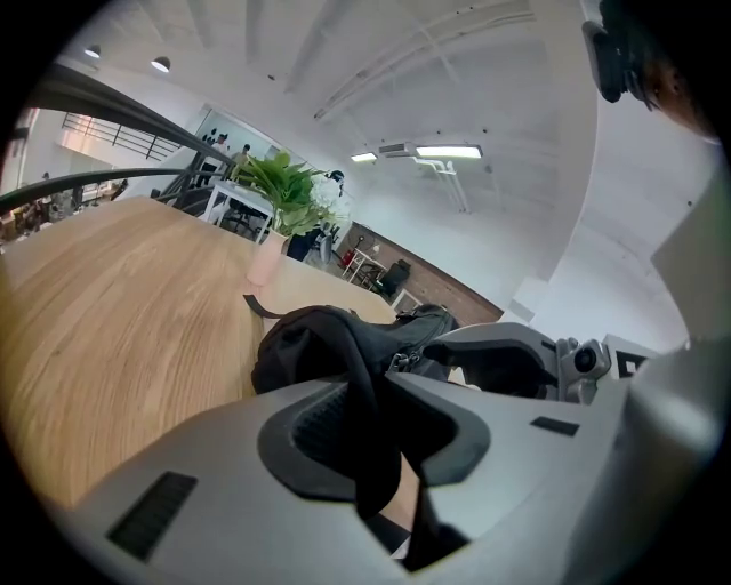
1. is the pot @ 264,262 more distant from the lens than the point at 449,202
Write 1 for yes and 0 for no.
0
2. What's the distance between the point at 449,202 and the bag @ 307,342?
About 4.17 meters apart.
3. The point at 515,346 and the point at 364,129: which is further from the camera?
Farther: the point at 364,129
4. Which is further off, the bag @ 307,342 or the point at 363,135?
It would be the point at 363,135.
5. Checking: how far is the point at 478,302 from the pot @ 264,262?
approx 3.10 meters
